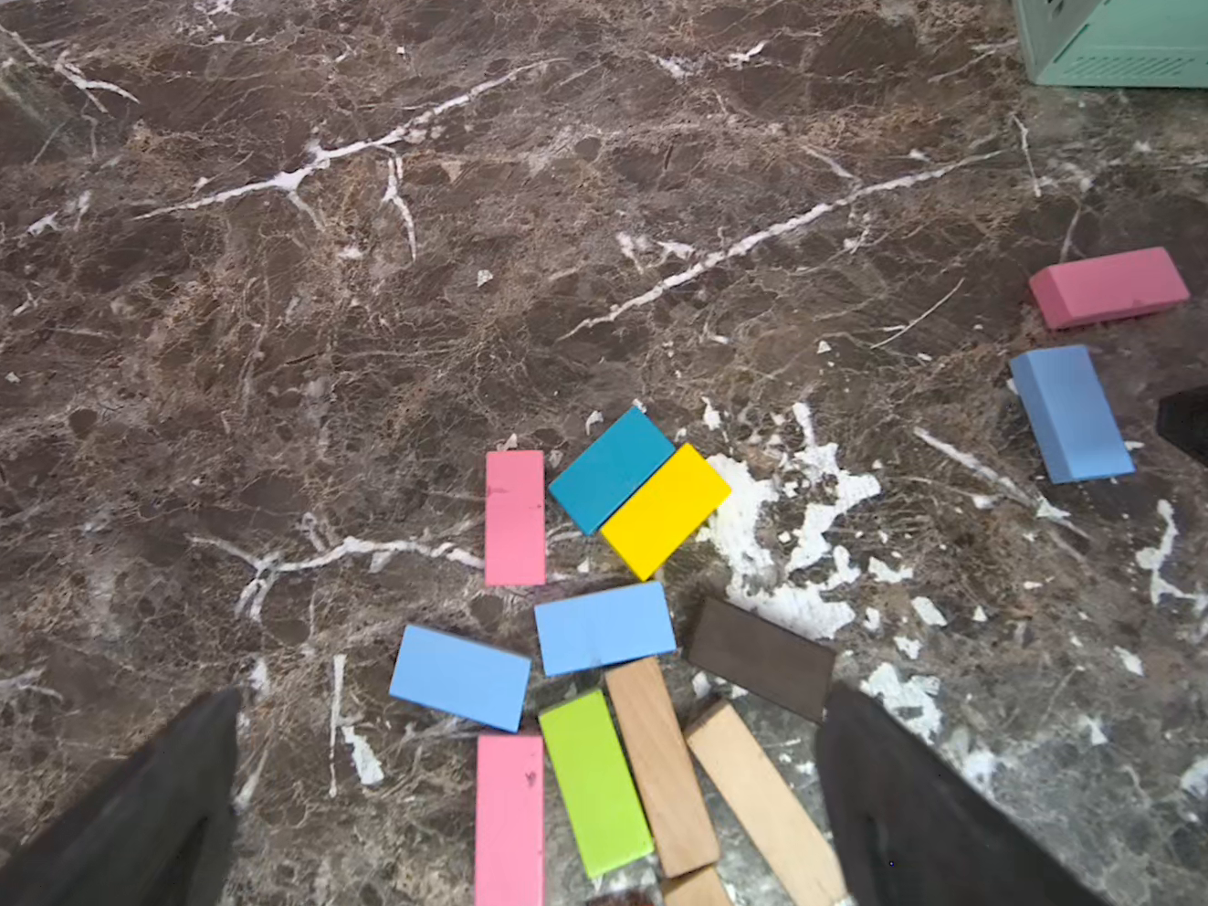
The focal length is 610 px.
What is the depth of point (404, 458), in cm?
32.7
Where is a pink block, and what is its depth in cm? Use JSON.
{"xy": [1128, 283], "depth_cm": 31.3}
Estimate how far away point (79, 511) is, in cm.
33.0
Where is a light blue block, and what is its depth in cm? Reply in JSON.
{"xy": [598, 630], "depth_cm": 27.9}
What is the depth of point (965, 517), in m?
0.297
